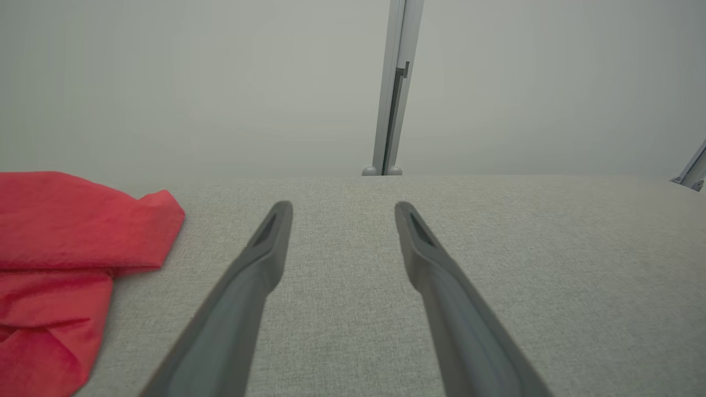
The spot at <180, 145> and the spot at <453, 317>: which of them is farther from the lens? the spot at <180, 145>
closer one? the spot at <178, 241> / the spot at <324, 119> the spot at <178, 241>
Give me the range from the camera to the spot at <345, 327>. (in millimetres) 206 millimetres
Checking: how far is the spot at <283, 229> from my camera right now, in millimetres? 91 millimetres
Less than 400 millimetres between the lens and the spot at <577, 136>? no
